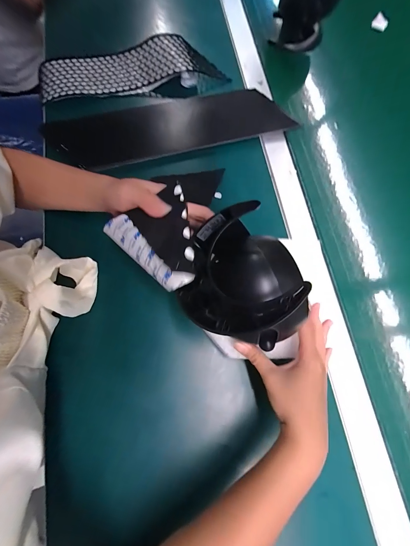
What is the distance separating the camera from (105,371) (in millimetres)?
325

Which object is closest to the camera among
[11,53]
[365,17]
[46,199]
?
[46,199]

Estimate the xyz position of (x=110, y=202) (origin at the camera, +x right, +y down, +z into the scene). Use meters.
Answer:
(-0.100, -0.074, 0.268)

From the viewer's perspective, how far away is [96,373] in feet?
1.051

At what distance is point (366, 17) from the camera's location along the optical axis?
1.738 feet

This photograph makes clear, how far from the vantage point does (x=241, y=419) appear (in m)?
0.311

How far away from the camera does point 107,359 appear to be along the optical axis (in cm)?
33.0

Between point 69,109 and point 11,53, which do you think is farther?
point 11,53

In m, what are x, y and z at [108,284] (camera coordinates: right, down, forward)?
(-0.134, 0.016, 0.356)

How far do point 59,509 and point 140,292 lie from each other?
242 mm

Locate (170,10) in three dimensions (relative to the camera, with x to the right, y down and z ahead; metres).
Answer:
(-0.078, -0.586, 0.569)

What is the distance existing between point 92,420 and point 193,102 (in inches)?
19.88

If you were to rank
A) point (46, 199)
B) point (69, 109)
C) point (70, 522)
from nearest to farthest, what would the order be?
point (70, 522), point (46, 199), point (69, 109)

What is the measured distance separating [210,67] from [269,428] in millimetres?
606

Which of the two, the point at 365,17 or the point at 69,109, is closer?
the point at 69,109

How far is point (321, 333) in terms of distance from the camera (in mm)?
311

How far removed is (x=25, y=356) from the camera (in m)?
0.251

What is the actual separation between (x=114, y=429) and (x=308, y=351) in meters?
0.240

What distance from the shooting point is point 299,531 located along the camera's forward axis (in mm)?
295

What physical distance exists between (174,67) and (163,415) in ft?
1.811

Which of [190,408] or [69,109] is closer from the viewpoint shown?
[190,408]

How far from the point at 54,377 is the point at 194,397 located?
0.560ft

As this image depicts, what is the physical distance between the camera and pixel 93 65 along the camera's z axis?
17.93 inches
